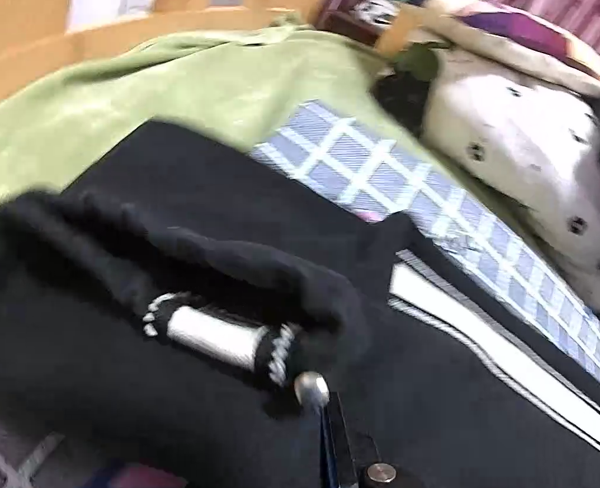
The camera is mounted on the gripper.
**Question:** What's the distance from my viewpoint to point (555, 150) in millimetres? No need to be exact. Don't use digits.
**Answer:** three hundred sixty-eight millimetres

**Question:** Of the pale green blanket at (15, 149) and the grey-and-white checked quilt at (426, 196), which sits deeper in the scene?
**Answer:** the grey-and-white checked quilt

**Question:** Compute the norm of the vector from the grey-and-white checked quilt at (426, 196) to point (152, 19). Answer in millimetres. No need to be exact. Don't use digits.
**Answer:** three hundred fifty-two millimetres

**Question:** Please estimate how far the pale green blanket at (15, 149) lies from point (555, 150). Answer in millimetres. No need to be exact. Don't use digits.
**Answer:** five hundred thirty-eight millimetres

